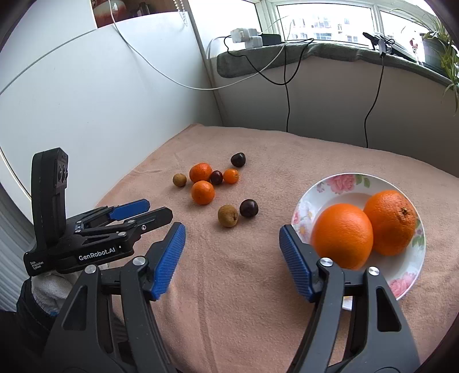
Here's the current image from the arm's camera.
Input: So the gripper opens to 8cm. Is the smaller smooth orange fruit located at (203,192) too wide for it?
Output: no
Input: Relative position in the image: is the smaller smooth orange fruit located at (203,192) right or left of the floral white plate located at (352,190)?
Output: left
